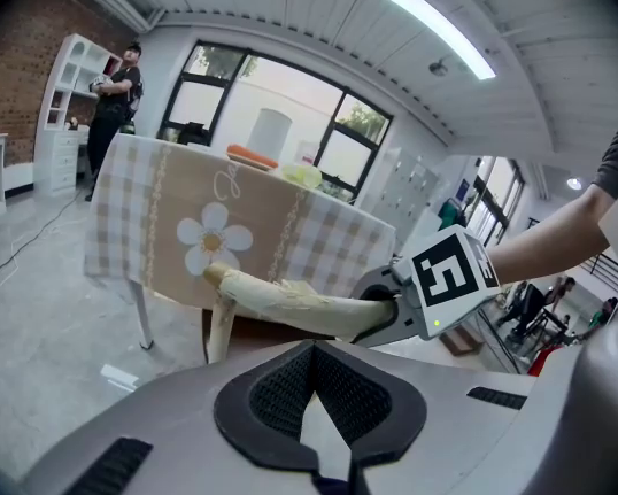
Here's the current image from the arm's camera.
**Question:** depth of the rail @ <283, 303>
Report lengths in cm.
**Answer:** That's 17.7 cm.

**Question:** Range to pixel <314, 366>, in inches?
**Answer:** The camera is 3.7 in from pixel <314, 366>.

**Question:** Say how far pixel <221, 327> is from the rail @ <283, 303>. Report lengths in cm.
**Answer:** Looks like 8.8 cm.

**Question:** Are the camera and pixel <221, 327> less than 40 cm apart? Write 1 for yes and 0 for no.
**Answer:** 1

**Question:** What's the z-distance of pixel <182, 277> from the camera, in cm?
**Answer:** About 38.6 cm.

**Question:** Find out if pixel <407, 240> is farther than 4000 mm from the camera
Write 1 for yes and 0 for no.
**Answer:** 0

